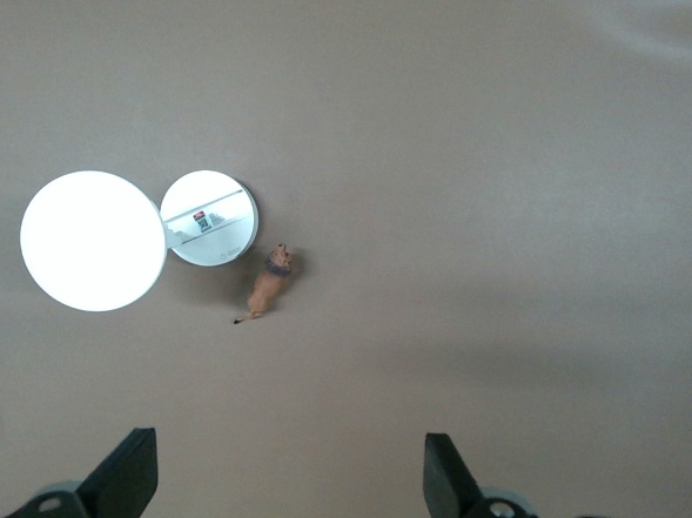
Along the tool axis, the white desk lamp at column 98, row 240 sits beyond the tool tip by 22 cm.
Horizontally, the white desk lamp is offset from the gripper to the left.
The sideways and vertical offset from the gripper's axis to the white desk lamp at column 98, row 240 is 18 cm left and 8 cm up.
